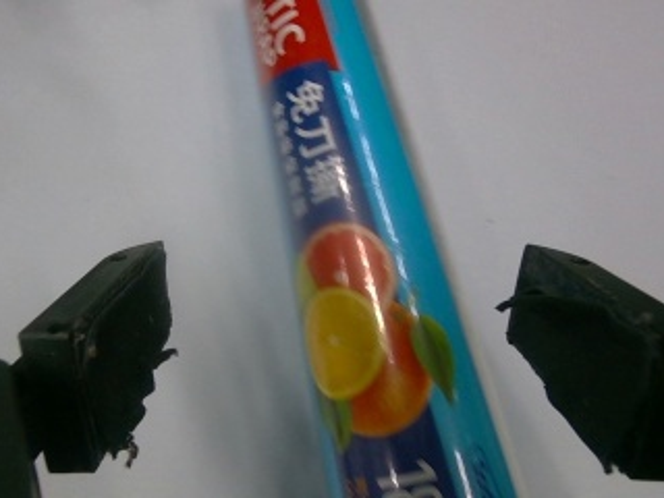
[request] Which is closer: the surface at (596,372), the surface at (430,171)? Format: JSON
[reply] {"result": "surface at (596,372)"}
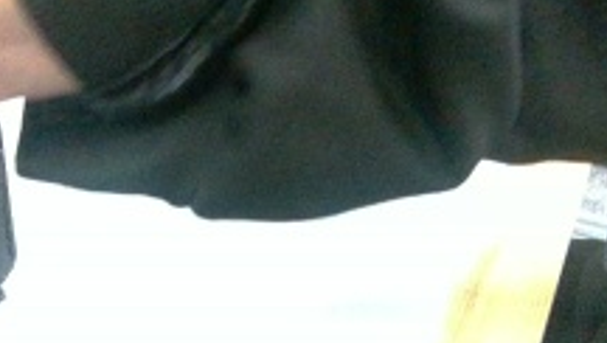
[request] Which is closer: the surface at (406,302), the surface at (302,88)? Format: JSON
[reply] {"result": "surface at (302,88)"}
